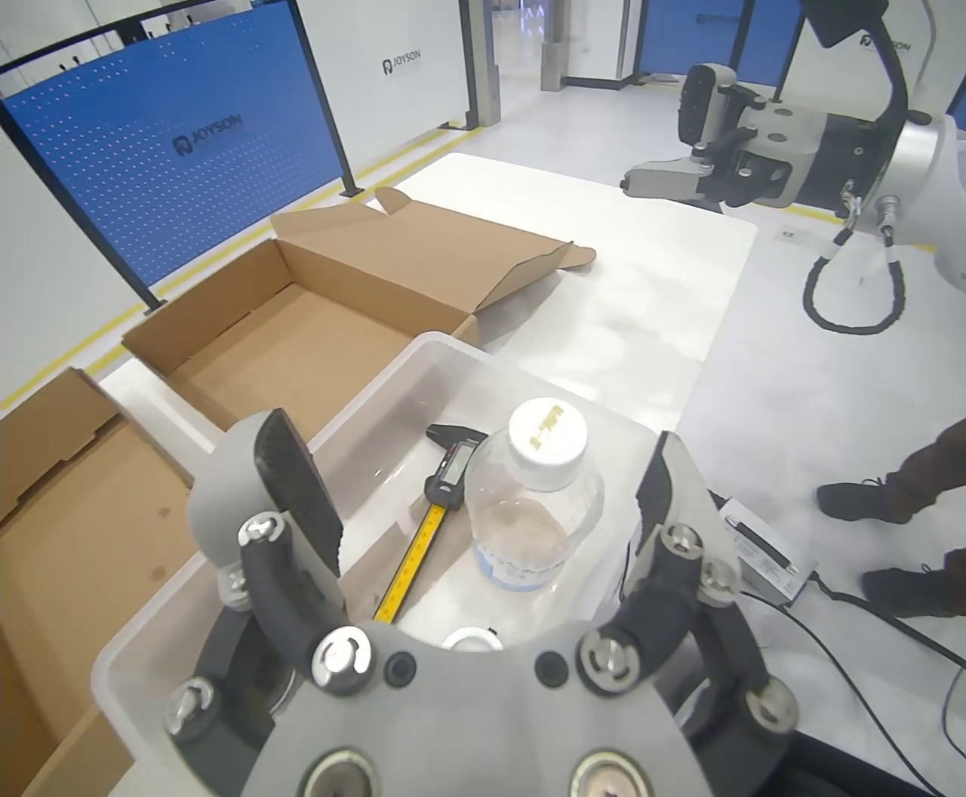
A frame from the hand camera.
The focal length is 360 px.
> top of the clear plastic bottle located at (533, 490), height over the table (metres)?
0.185 metres
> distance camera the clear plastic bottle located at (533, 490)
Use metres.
0.142 metres
